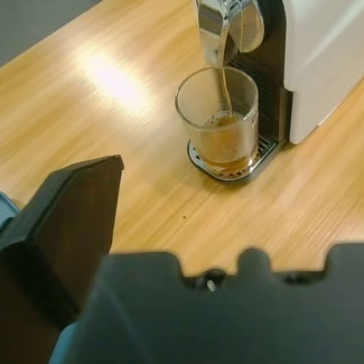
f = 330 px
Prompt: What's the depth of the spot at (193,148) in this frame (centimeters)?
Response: From where the picture was taken, the spot at (193,148) is about 36.8 centimeters away.

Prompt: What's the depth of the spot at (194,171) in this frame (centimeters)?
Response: From where the picture was taken, the spot at (194,171) is about 38.3 centimeters away.

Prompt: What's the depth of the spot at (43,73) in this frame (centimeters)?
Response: From where the picture was taken, the spot at (43,73) is about 51.3 centimeters away.

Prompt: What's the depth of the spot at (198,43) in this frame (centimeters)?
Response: From where the picture was taken, the spot at (198,43) is about 48.4 centimeters away.

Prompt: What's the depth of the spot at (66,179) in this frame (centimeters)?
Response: From where the picture was taken, the spot at (66,179) is about 9.7 centimeters away.

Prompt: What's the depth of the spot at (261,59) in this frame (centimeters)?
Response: From where the picture was taken, the spot at (261,59) is about 26.4 centimeters away.

